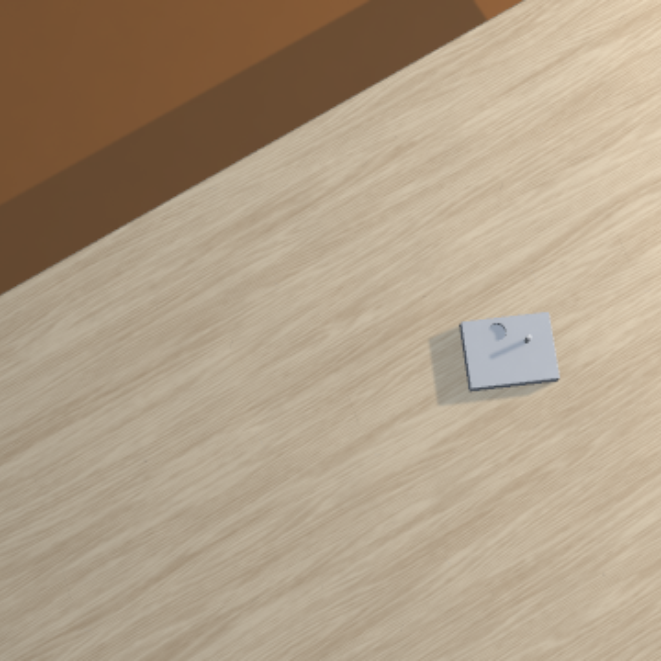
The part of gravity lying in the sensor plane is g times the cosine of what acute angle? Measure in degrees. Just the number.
76
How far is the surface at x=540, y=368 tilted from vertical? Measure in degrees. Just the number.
90
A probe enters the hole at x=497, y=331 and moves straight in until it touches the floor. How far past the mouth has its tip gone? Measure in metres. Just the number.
0.005
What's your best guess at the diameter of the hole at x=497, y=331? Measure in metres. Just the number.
0.016
